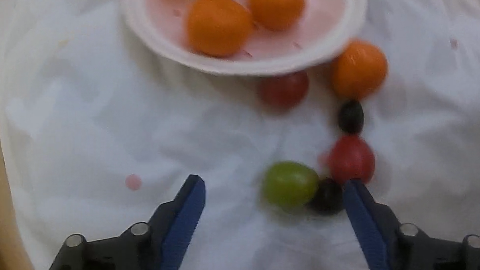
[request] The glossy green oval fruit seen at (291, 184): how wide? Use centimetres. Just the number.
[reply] 3.1
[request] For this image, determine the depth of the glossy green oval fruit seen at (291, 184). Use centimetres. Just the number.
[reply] 13.5
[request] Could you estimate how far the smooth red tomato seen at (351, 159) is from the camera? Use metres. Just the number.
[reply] 0.140
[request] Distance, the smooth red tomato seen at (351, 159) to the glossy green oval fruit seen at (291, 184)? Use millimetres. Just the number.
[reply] 39
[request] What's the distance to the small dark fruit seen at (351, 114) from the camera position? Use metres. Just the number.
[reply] 0.164
